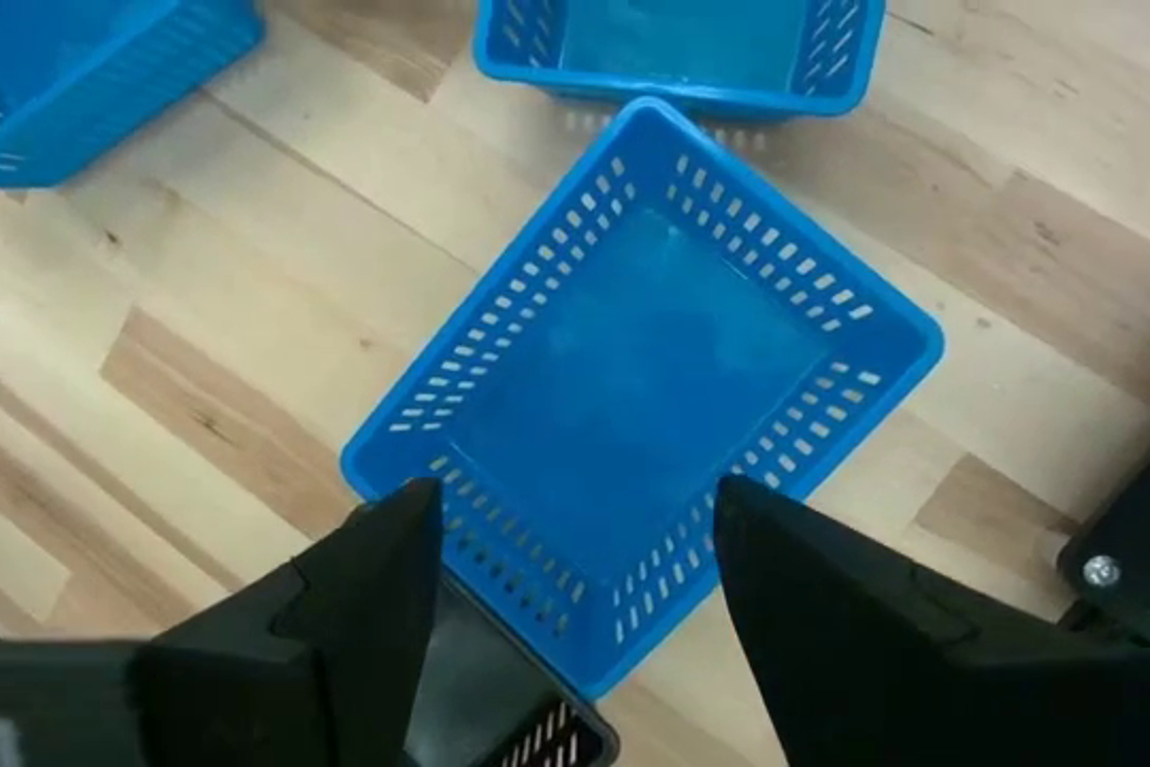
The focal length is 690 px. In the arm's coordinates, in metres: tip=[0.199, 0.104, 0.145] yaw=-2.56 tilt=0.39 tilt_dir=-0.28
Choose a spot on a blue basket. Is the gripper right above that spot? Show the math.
Blue basket: pixel (676, 348)
Where the gripper would land: (651, 406)
Offset right in the picture ≈ 0.008 m
Offset up in the picture ≈ 0.022 m
Picture right, in the arm's axes = (cos(yaw), sin(yaw)) = (cos(-2.56), sin(-2.56)) = (-0.836, -0.549)
Picture up, in the arm's axes = (-sin(yaw), cos(yaw)) = (0.549, -0.836)
Move = offset right × picture right + offset up × picture up = 0.008 × (-0.836, -0.549) + 0.022 × (0.549, -0.836) = (0.005, -0.023) m
New position = tip + move = (0.199, 0.104) + (0.005, -0.023) = (0.204, 0.081) m
Length of the move = √(0.005² + (-0.023)²) = 0.024 m
Lined up (within 0.02 m)? 0.024 ≥ 0.02, so no
